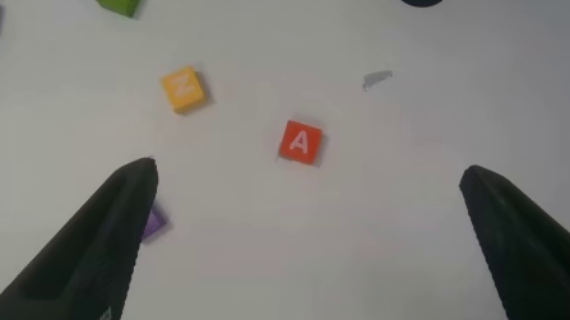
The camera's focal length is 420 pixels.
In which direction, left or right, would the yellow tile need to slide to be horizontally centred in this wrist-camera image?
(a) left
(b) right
(b) right
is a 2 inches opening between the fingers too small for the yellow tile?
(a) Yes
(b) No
(b) No
